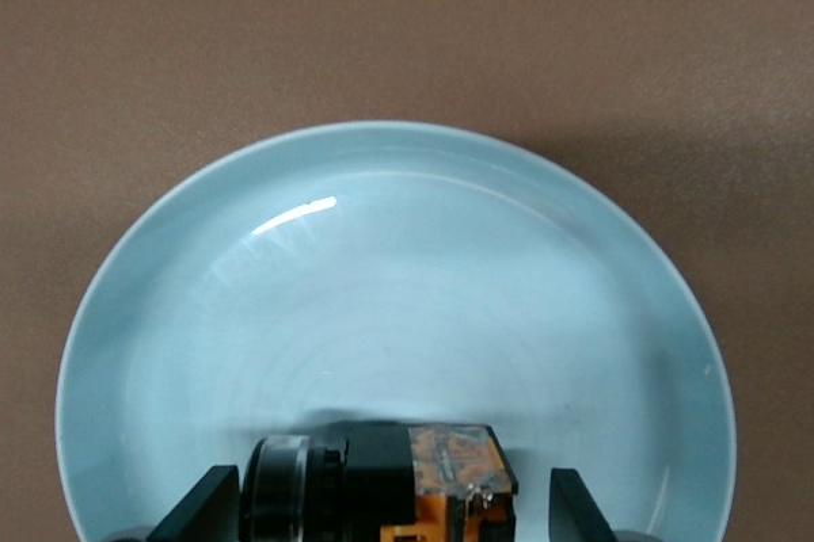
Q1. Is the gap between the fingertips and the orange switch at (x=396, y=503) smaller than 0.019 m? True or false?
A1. False.

